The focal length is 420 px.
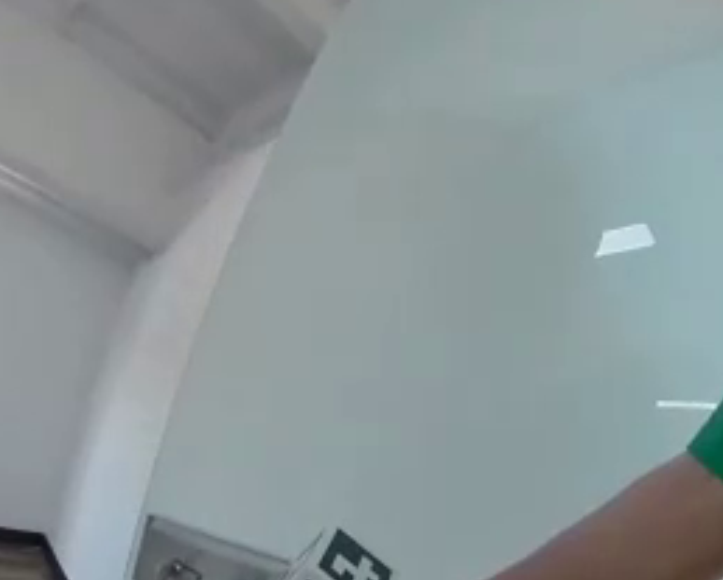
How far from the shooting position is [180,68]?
2874 millimetres

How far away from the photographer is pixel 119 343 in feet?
7.69

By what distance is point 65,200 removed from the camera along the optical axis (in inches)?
87.80

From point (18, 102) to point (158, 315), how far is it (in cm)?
165.1

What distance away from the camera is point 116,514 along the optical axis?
60.62 inches

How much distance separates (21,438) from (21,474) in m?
0.23

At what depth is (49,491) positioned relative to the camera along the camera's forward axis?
6.683 ft

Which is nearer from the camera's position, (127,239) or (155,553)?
(155,553)

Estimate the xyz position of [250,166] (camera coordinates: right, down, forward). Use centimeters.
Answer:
(-56.7, -65.7, 223.3)

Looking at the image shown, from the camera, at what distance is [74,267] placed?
241.3cm

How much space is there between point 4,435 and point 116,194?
5.422 ft

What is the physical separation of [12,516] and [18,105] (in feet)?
8.15

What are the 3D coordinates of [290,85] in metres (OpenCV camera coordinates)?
(-0.447, -1.336, 2.742)

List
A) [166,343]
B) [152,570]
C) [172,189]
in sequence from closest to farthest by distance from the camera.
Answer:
1. [152,570]
2. [166,343]
3. [172,189]

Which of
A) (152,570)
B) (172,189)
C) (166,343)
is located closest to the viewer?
(152,570)

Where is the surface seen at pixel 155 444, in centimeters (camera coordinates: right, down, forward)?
(-86.9, 60.5, 156.7)

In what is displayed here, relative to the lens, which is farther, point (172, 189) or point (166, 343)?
point (172, 189)

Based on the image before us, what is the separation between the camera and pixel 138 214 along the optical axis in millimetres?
2512

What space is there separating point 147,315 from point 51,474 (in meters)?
1.20

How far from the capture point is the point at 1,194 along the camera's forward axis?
213.5 centimetres

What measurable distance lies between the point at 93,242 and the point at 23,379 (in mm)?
959

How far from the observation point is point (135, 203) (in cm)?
269.4

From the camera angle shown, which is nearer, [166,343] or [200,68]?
[166,343]
